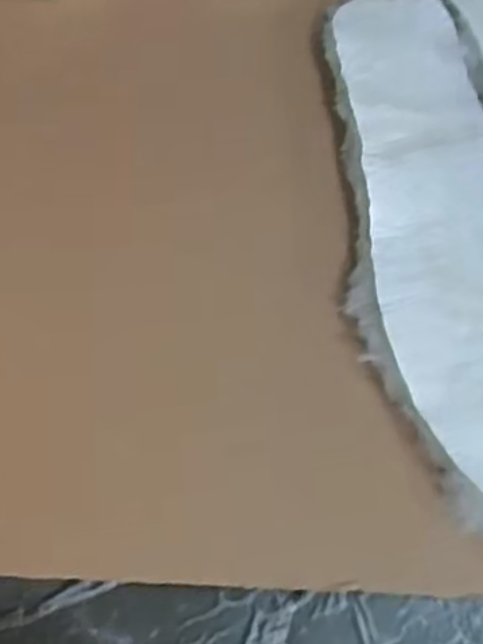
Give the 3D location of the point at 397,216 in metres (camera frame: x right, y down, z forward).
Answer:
(0.068, -0.047, 0.335)

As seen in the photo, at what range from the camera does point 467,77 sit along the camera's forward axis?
0.35 m

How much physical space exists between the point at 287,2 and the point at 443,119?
0.10m

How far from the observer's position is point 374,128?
342mm

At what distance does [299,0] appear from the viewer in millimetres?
375

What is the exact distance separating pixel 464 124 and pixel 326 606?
209 mm

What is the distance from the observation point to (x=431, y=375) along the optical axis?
311 mm

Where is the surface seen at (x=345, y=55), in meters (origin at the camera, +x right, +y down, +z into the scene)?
(0.050, -0.127, 0.355)

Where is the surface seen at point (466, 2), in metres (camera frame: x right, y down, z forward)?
(0.110, -0.155, 0.358)

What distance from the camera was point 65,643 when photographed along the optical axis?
1.003ft

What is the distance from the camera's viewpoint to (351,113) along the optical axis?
0.35m

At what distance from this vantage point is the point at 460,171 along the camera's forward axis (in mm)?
341

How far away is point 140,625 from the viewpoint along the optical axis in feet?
1.01

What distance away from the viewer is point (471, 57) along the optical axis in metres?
0.35
